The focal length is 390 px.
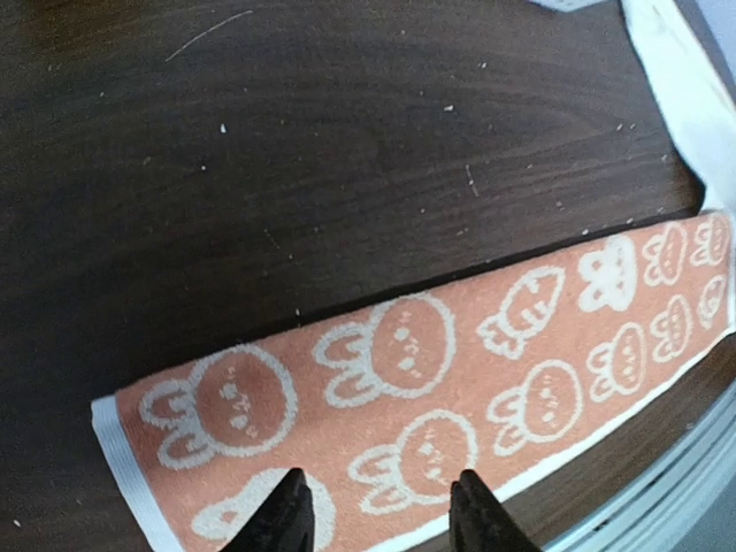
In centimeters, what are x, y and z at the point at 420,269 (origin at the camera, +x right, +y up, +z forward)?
(2.1, 0.9, 18.9)

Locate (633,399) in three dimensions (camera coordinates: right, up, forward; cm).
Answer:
(17.9, -7.9, 22.3)

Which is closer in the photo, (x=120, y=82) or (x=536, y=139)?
(x=120, y=82)

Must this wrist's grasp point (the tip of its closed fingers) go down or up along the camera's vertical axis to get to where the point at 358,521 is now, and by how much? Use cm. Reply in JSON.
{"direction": "down", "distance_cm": 6.1}

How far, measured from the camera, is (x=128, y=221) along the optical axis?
0.149 meters

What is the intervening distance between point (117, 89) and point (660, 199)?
384 mm

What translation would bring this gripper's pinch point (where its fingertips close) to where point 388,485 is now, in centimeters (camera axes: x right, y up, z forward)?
(0.4, -4.2, 7.5)

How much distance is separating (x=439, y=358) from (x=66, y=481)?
0.197 metres

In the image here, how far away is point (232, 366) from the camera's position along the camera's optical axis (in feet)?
0.507

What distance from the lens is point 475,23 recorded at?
21.2cm

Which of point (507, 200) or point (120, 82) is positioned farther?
point (507, 200)

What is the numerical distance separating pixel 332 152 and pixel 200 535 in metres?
0.194

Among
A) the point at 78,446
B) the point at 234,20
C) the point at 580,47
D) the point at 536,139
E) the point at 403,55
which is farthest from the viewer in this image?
the point at 580,47

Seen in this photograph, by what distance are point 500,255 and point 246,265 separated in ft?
0.431

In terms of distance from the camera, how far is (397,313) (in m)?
0.175

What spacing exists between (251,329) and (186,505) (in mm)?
89

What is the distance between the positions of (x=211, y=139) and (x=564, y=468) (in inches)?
10.89

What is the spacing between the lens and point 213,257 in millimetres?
160

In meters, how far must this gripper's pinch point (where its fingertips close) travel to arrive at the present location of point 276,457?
0.082

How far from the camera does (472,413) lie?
184 mm

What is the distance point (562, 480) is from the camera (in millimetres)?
211

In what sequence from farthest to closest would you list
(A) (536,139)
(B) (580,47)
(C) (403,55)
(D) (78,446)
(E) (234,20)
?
(B) (580,47) → (A) (536,139) → (C) (403,55) → (E) (234,20) → (D) (78,446)

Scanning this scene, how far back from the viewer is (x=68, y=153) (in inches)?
5.48

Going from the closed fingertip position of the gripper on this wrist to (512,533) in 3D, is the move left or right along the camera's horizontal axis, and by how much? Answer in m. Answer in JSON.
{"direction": "right", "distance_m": 0.025}

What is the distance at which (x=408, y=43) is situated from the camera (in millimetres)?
195

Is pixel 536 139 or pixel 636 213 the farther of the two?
pixel 636 213

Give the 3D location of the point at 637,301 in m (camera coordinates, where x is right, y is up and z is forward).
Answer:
(0.181, -0.010, 0.228)
